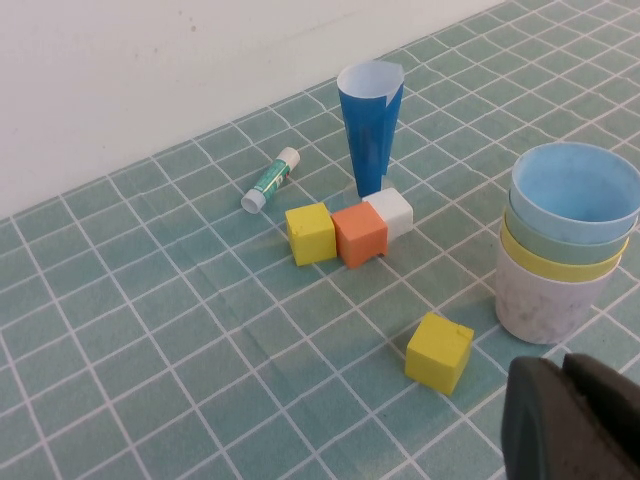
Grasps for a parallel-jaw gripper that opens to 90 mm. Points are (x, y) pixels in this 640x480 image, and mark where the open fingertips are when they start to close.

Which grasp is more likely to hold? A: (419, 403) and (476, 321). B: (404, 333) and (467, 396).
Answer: B

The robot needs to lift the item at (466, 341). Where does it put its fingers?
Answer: [[400, 345], [476, 379]]

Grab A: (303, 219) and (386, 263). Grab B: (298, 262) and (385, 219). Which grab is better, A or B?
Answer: A

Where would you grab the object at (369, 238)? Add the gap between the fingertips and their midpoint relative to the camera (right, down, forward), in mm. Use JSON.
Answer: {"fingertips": [[287, 264], [395, 252]], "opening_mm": 90, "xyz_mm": [17, 10, 504]}

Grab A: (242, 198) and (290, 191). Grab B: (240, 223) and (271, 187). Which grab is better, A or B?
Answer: A

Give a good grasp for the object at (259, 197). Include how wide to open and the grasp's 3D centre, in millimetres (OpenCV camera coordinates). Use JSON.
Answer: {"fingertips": [[256, 178], [292, 188]], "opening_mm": 39, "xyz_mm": [-45, -60, 584]}

